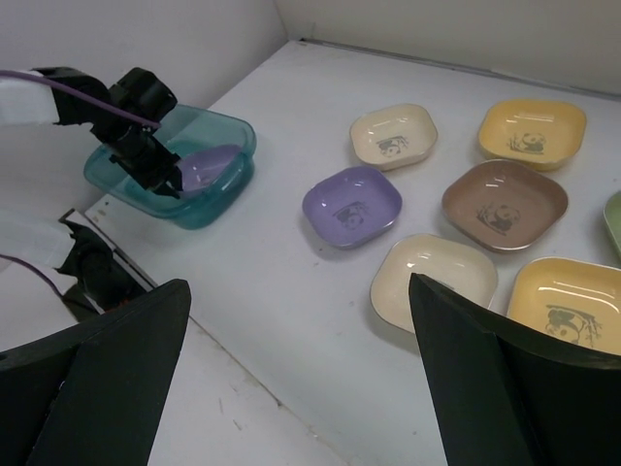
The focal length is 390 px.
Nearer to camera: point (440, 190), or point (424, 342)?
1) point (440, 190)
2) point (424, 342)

2

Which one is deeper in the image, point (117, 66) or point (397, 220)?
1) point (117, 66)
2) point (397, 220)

1

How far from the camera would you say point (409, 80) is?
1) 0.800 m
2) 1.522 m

1

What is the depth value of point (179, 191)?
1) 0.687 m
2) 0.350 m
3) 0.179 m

1

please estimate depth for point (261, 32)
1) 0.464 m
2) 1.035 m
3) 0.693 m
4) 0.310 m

2

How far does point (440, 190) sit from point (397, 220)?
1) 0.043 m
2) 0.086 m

2

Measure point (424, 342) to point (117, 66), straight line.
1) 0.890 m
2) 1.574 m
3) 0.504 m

1

